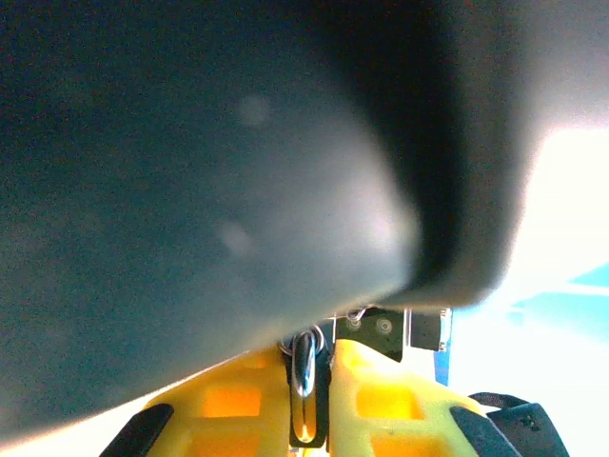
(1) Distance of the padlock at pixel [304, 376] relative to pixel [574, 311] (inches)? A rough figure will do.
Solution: 27 inches
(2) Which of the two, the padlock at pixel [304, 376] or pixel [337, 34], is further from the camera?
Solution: The padlock at pixel [304, 376]
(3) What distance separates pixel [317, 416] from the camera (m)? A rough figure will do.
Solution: 0.08 meters
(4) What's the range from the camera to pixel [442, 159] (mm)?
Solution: 53 millimeters
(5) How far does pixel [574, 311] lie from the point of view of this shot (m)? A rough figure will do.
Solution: 0.60 meters
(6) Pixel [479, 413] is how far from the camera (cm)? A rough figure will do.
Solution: 6 centimeters
